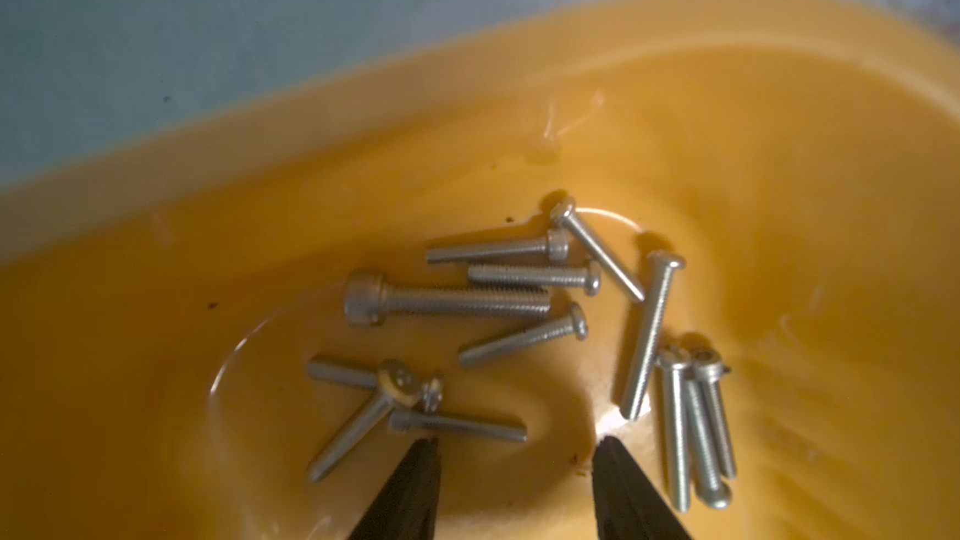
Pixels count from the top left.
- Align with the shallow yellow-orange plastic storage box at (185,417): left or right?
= left
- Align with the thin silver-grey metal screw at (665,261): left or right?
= right
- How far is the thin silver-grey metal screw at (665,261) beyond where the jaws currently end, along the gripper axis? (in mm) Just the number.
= 17
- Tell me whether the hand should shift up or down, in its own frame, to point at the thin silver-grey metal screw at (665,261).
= up
